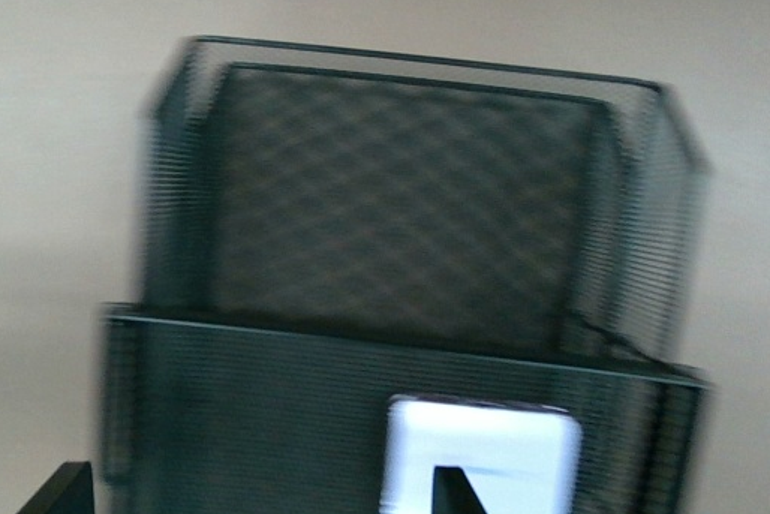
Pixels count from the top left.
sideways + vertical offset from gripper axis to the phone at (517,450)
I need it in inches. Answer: right by 4.0in; down by 1.1in
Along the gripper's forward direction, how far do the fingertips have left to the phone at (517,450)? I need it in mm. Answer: 81mm
